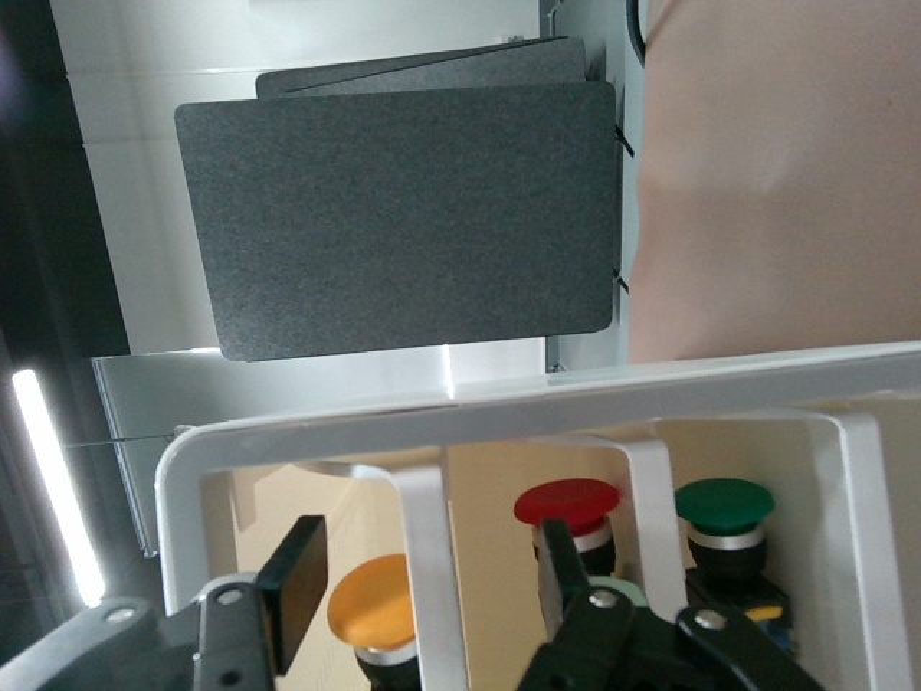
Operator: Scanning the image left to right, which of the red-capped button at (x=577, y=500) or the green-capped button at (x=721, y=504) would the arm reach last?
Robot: The green-capped button
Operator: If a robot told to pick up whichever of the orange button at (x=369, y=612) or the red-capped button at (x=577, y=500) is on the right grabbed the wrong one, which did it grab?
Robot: The orange button
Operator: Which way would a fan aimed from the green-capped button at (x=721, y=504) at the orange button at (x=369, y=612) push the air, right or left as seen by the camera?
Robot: Left
